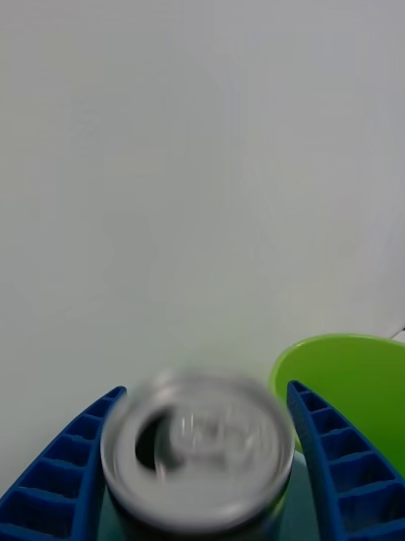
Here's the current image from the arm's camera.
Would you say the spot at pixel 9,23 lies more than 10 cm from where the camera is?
Yes
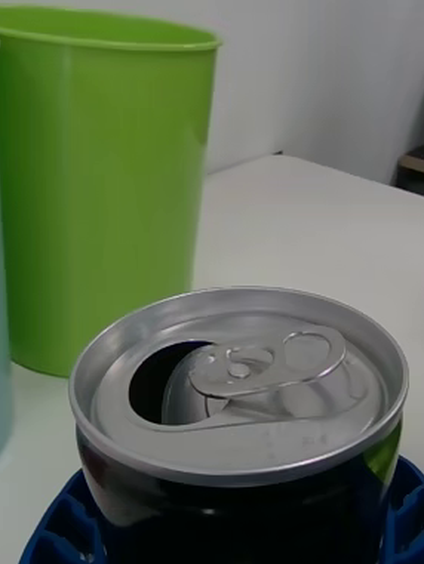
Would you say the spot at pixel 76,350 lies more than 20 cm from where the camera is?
Yes
